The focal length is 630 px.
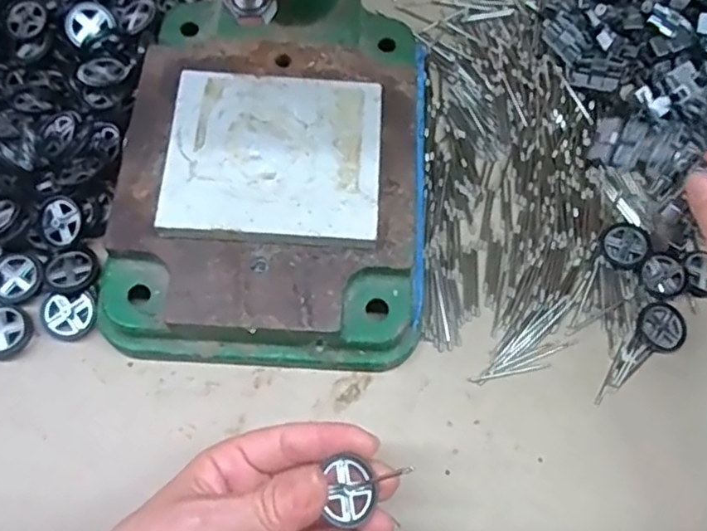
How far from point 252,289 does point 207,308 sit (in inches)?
0.89

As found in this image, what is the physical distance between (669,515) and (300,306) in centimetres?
21.1

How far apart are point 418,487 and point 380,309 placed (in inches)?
3.55

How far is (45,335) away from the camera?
329 mm

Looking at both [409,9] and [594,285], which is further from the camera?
[409,9]

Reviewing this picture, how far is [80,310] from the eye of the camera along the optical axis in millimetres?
330

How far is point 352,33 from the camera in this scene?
0.381 m

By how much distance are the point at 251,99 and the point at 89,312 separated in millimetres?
140

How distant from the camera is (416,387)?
331 millimetres

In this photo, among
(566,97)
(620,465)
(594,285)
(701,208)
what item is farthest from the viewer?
(566,97)

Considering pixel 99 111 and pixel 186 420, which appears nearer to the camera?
pixel 186 420

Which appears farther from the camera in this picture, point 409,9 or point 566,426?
point 409,9

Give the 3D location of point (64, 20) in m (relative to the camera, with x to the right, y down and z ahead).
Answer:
(-0.170, -0.144, 0.374)

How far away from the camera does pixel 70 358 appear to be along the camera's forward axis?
32.7 cm

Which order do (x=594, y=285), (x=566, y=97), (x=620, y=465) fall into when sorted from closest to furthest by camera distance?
(x=620, y=465) < (x=594, y=285) < (x=566, y=97)

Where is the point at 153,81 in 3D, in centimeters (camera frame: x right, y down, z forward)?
(-10.9, -10.0, 34.6)

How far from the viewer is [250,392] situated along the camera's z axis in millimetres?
326

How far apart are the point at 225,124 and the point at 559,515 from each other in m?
0.259

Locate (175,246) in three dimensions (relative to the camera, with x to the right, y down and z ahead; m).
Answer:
(-0.088, -0.009, 0.312)

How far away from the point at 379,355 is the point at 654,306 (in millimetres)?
159

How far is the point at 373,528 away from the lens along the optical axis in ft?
0.818

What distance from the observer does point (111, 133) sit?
0.356 m

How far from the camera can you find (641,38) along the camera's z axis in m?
0.402
